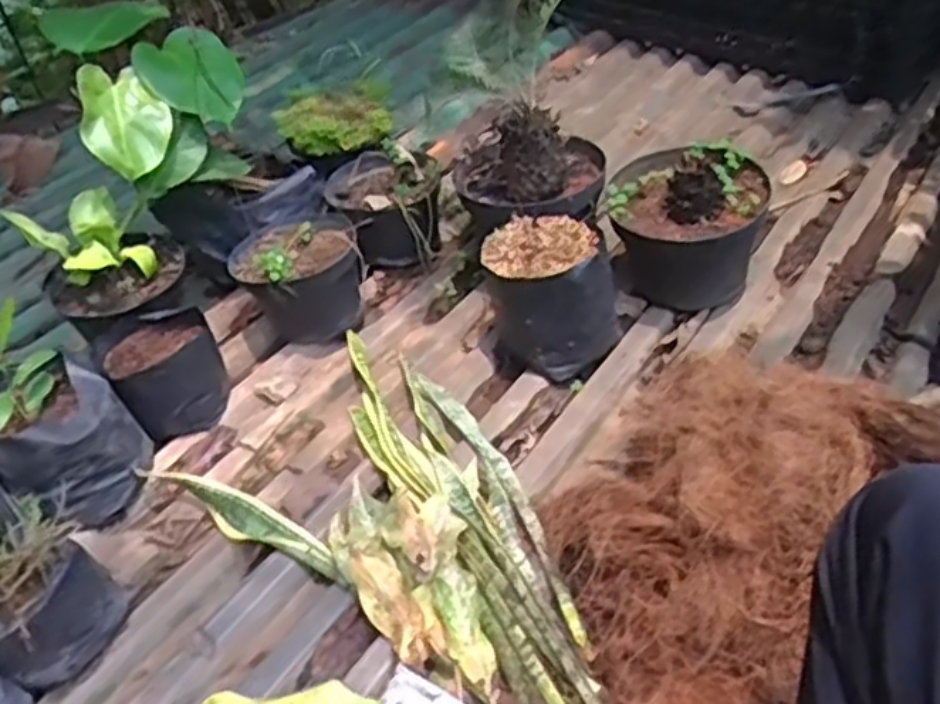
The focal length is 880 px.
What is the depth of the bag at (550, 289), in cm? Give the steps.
Opposite edges: (554, 215), (555, 383)
Real size ≈ 21.5 cm
Size in pixels = √((555 - 554)² + (383 - 215)²) = 168 px
Distance from the camera = focal length × real size / size in pixels = 880 × 21.5 / 168 = 112.6 cm
